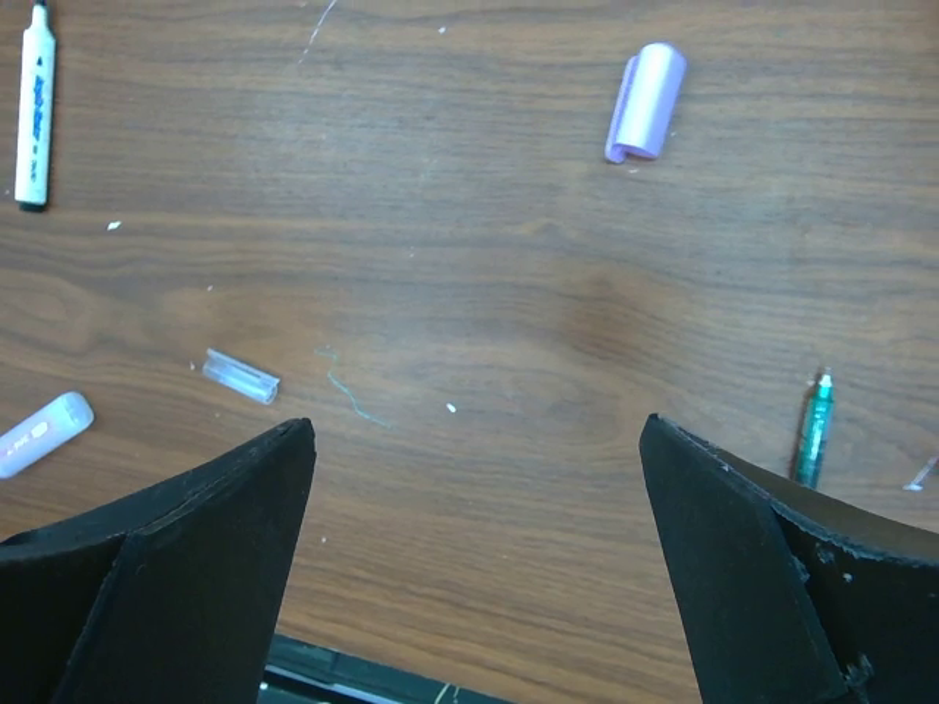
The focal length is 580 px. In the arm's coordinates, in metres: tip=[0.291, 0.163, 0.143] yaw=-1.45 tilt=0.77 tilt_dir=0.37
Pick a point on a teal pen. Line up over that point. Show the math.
Teal pen: at (819, 409)
Spot straight below the gripper: (544, 361)
Gap right in the picture ≈ 0.120 m
Gap up in the picture ≈ -0.017 m
Picture right, in the arm's axes = (cos(yaw), sin(yaw)) = (cos(-1.45), sin(-1.45)) = (0.121, -0.993)
Picture up, in the arm's axes = (-sin(yaw), cos(yaw)) = (0.993, 0.121)
Move = gap right * picture right + gap up * picture up = 0.120 * (0.121, -0.993) + (-0.017) * (0.993, 0.121) = (-0.002, -0.121) m
Target = tip + move = (0.291, 0.163) + (-0.002, -0.121) = (0.289, 0.042) m
Length of the move = sqrt((-0.002)^2 + (-0.121)^2) = 0.121 m
Lined up before moving (within 0.02 m)? 0.121 >= 0.02, so no
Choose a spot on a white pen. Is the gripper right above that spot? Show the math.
White pen: at (34, 140)
Spot straight below the gripper: (544, 361)
Gap right in the picture ≈ -0.274 m
Gap up in the picture ≈ 0.115 m
Picture right, in the arm's axes = (cos(yaw), sin(yaw)) = (cos(-1.45), sin(-1.45)) = (0.121, -0.993)
Picture up, in the arm's axes = (-sin(yaw), cos(yaw)) = (0.993, 0.121)
Move = gap right * picture right + gap up * picture up = -0.274 * (0.121, -0.993) + 0.115 * (0.993, 0.121) = (0.081, 0.286) m
Target = tip + move = (0.291, 0.163) + (0.081, 0.286) = (0.372, 0.449) m
Length of the move = sqrt(0.081^2 + 0.286^2) = 0.297 m
Lined up (within 0.02 m)? 0.297 >= 0.02, so no
